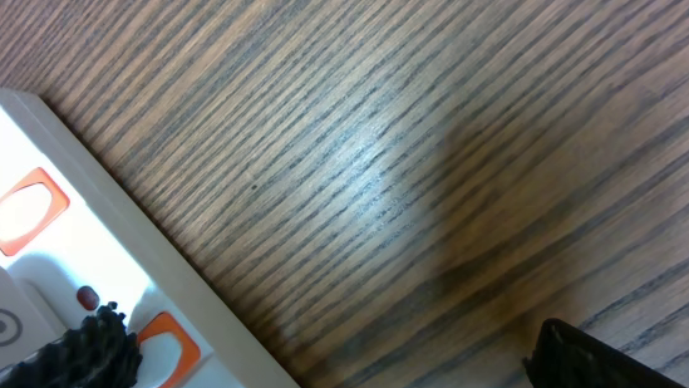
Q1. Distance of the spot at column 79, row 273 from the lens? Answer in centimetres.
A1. I'd estimate 10.7 cm.

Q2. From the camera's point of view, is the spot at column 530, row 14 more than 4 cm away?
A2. yes

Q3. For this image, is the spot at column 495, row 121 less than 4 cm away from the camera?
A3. no

